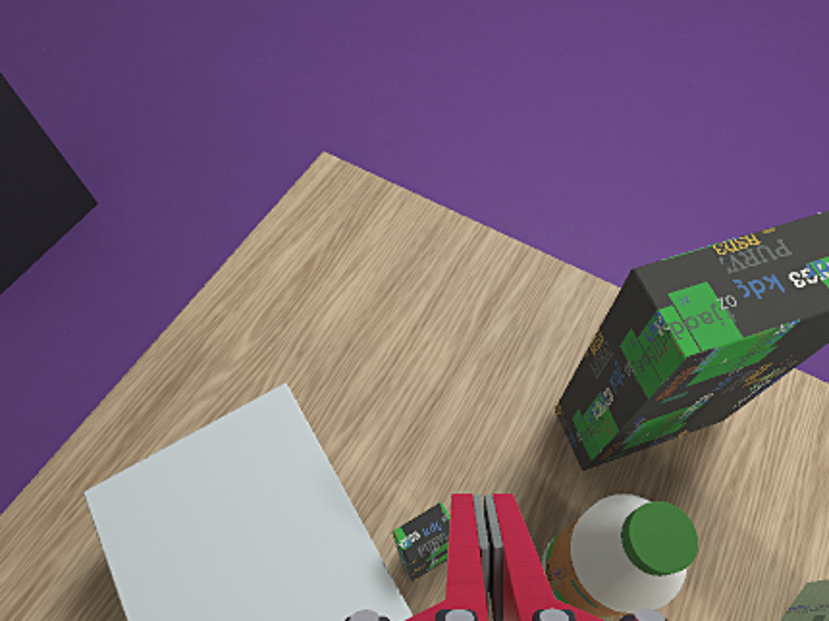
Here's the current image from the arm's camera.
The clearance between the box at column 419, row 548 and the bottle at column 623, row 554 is 6 cm.
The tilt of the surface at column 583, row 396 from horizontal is 90 degrees.
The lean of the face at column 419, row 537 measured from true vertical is 90 degrees.
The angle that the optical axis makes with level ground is 61 degrees.
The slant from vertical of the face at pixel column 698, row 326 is 90 degrees.
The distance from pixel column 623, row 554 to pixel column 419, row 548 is 10 cm.
